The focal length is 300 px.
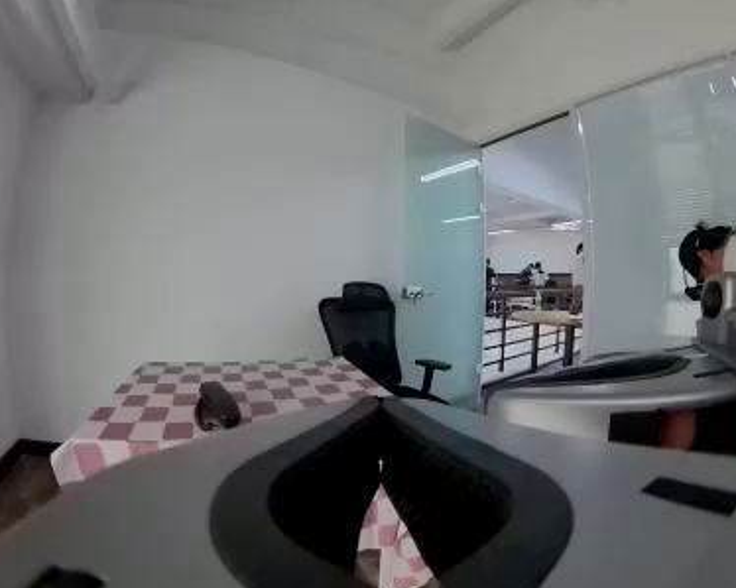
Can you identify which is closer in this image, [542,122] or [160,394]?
[160,394]

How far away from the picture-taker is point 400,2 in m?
1.869

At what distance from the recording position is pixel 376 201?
1961 millimetres

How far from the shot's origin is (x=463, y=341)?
2.357 metres

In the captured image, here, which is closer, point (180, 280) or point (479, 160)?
point (180, 280)

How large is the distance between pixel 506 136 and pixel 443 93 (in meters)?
0.810

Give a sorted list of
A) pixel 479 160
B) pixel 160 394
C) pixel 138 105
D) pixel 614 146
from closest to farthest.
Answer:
pixel 160 394 → pixel 138 105 → pixel 614 146 → pixel 479 160

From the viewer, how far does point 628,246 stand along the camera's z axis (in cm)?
145.4

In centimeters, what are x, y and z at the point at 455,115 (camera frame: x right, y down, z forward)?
(86.0, -173.7, 250.7)

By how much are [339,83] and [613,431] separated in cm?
227.6

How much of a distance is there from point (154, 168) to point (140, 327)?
2.772ft

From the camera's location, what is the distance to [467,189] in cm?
230.7

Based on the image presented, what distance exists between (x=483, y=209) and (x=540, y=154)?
0.827 metres

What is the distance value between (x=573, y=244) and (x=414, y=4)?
2.937 metres

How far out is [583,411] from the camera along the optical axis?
0.094m

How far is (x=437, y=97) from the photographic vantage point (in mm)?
2404

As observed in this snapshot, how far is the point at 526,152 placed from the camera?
92.75 inches

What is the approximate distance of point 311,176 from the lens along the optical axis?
173.4 cm

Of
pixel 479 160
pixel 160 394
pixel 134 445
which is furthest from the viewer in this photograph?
pixel 479 160

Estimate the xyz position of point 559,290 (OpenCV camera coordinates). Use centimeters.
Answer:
(198.0, 0.4, 276.6)

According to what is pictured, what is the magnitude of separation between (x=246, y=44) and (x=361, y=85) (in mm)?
858

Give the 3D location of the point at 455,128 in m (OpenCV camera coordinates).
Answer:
(0.760, -1.417, 2.255)

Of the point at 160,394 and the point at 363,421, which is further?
the point at 160,394
